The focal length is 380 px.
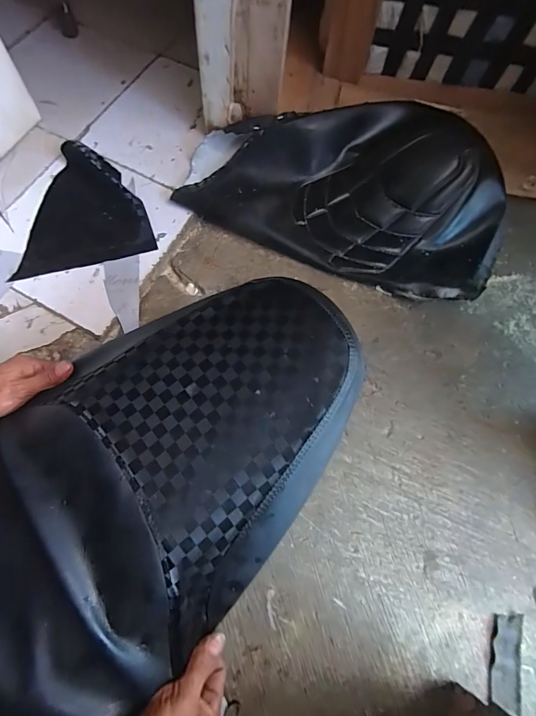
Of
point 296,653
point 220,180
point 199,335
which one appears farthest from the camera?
point 220,180

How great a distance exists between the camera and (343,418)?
39.4 centimetres

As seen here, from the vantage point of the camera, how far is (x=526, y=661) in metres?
0.47

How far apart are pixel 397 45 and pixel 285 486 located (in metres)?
0.80

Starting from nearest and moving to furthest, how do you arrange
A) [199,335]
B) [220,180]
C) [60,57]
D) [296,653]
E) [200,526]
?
[200,526], [199,335], [296,653], [220,180], [60,57]

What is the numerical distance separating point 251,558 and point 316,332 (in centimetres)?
23.3

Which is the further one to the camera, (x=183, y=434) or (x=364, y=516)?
(x=364, y=516)

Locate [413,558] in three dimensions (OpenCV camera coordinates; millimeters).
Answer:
(180, 246, 506)

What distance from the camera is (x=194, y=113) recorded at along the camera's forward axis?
2.373ft

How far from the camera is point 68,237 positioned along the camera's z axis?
616 millimetres

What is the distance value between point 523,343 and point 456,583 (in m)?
0.35

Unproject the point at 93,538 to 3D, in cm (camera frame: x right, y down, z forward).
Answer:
(-16.3, 16.7, 36.0)

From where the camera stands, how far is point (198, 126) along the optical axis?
0.71 metres

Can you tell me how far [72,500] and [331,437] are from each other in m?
0.26

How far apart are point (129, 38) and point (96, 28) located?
0.08m

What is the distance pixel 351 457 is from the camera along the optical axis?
0.54 m

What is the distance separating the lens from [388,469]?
53.7 centimetres

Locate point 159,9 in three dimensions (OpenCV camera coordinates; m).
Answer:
(-0.245, -0.787, 0.795)

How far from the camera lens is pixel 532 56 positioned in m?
0.68

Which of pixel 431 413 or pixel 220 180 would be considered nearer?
pixel 431 413

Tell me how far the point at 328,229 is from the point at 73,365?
17.97 inches

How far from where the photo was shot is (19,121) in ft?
2.12
